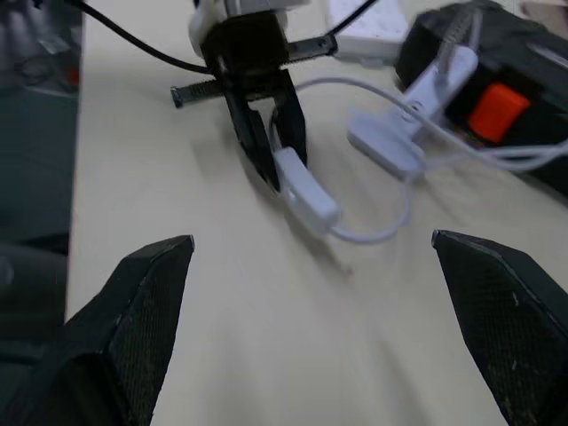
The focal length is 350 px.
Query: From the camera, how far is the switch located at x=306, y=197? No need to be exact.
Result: 19 cm, roughly.
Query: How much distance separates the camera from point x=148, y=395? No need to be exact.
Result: The camera is 7 cm from point x=148, y=395.
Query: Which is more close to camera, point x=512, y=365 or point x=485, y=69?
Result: Point x=512, y=365, I think.
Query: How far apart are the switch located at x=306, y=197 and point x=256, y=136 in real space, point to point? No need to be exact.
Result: They're about 5 cm apart.
